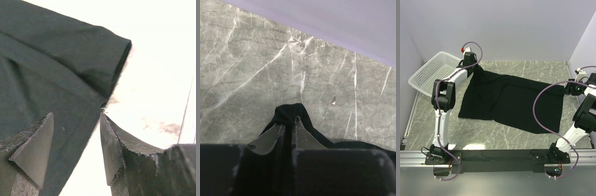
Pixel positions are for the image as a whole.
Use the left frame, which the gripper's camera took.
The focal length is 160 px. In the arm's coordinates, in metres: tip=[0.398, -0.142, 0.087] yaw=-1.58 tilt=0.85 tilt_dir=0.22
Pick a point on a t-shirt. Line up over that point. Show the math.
T-shirt: at (9, 73)
Spot straight below the gripper: (91, 108)
Offset right in the picture ≈ -0.129 m
Offset up in the picture ≈ 0.050 m
Picture right, in the arm's axes = (cos(yaw), sin(yaw)) = (cos(-1.58), sin(-1.58)) = (-0.009, -1.000)
Picture up, in the arm's axes = (-sin(yaw), cos(yaw)) = (1.000, -0.009)
Move = offset right × picture right + offset up × picture up = -0.129 × (-0.009, -1.000) + 0.050 × (1.000, -0.009) = (0.051, 0.129) m
Goal = tip + move = (0.398, -0.142) + (0.051, 0.129) = (0.449, -0.013) m
Distance to move = √(0.051² + 0.129²) = 0.139 m
Lined up before the move (within 0.02 m)? 0.139 ≥ 0.02, so no
